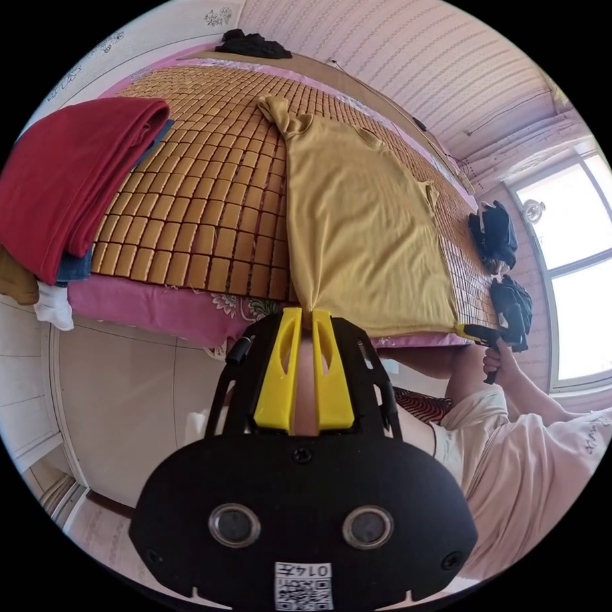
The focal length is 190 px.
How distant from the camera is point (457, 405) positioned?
1.145 ft

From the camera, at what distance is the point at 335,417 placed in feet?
0.199

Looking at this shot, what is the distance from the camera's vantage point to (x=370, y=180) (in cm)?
35.2

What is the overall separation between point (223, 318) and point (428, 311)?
0.381 m

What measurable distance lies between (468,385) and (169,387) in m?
1.002

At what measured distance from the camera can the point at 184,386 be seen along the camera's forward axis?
59.0 centimetres

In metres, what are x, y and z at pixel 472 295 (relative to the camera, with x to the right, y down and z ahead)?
(0.585, -0.040, 0.504)

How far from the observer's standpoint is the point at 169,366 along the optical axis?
1.894 ft

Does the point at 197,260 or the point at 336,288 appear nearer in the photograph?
the point at 197,260

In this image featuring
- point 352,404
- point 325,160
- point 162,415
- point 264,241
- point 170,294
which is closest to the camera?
point 352,404

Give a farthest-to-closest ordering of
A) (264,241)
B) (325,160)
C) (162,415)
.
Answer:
(162,415), (325,160), (264,241)

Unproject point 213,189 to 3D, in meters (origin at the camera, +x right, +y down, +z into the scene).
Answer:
(-0.126, -0.158, 0.211)

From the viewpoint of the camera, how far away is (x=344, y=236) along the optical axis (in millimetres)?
281

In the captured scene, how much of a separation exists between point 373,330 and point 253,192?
0.274 metres

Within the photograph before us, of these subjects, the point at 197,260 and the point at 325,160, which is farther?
the point at 325,160

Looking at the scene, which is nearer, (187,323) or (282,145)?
(187,323)

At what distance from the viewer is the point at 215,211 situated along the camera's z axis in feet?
0.682

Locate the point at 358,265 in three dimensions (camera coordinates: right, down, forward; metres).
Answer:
(0.080, -0.062, 0.281)

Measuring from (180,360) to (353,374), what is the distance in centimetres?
74.1

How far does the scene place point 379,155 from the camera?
412mm

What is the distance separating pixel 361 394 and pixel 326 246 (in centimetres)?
22.7

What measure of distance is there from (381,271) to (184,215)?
0.309 m

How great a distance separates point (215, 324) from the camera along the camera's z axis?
21.4 cm
